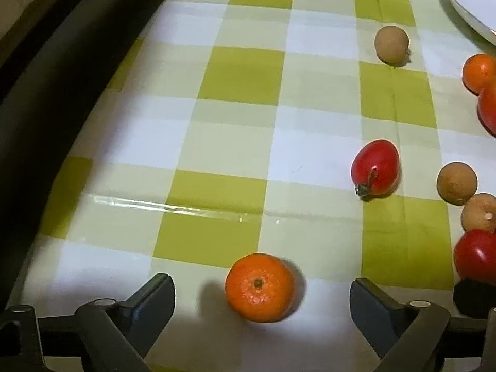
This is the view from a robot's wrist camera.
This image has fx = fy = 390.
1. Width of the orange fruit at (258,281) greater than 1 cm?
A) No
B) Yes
B) Yes
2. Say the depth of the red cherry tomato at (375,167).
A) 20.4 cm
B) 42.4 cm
A) 20.4 cm
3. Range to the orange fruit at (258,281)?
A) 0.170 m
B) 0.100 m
A) 0.170 m
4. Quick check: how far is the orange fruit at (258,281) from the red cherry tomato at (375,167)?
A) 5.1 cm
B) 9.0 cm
B) 9.0 cm
